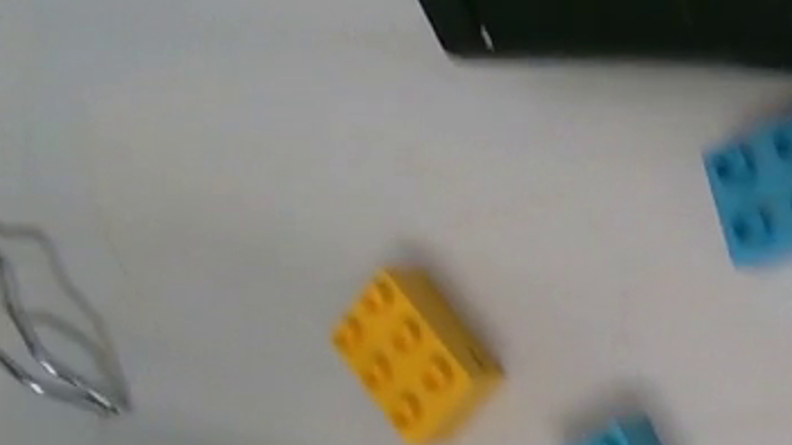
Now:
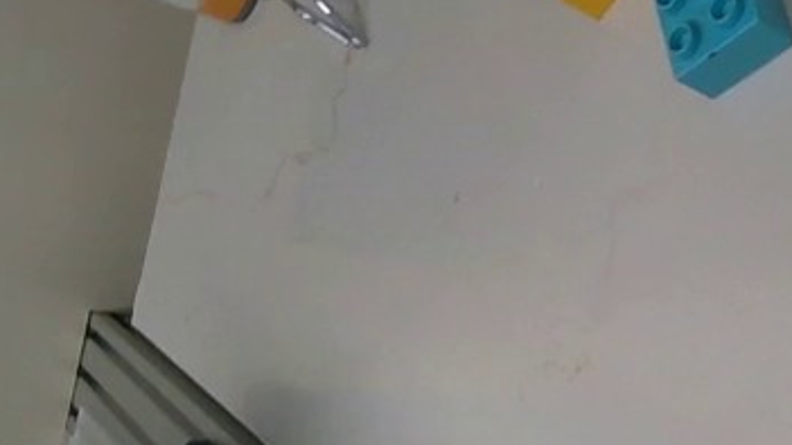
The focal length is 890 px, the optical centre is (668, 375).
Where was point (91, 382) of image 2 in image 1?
out of view
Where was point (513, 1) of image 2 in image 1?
[328, 396]
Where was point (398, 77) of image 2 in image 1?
out of view
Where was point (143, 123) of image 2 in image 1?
out of view
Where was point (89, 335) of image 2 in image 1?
out of view
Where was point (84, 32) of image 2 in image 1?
out of view
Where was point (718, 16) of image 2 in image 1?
out of view
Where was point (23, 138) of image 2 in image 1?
out of view
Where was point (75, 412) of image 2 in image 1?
out of view
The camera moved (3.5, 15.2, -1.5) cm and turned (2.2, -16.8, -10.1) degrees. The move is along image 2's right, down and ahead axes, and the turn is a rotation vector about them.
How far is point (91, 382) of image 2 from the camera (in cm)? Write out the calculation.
Same point in image 1: out of view, so can't triangulate
Estimated depth ≈ 61.8 cm
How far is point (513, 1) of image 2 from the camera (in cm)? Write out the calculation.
Same point in image 1: (328, 396)
Lens distortion: small
Corrected for the turn = (328, 396) rotated by (-2.2, 16.8, 10.1) degrees = (601, 394)
Disparity in y = 394 − 1 = 393 px
Pixels from centre = 394 − 375 = 19 px
Depth = (focal length × move down − pixels from centre × move ahead) / disparity = (890 × 15.2 − 19 × (-1.5)) / 393 = (13528 − (-28.5)) / 393 = 13556.5 / 393 = 34.5 cm
